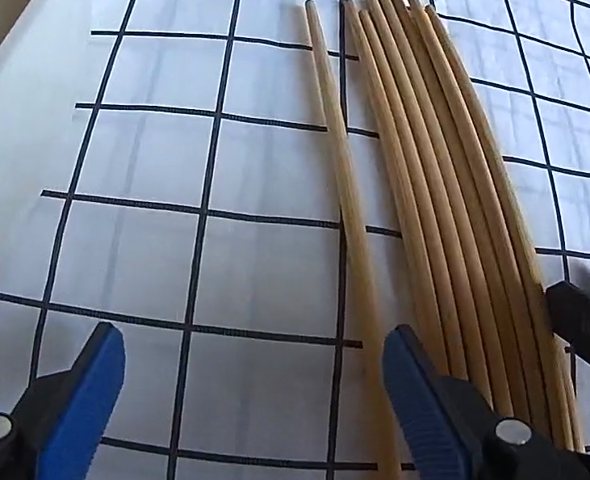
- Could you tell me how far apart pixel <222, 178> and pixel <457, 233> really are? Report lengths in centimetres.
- The actual distance between pixel <222, 178> and pixel <457, 233> is close to 8.5 cm.
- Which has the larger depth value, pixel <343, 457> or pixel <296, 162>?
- In this photo, of pixel <343, 457> and pixel <296, 162>, the more distant one is pixel <296, 162>.
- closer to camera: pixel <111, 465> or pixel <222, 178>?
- Of pixel <111, 465> and pixel <222, 178>, the shallower in depth is pixel <111, 465>.
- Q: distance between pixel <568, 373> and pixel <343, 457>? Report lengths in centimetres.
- The Euclidean distance from pixel <568, 373> to pixel <343, 457> measures 8.6 cm.
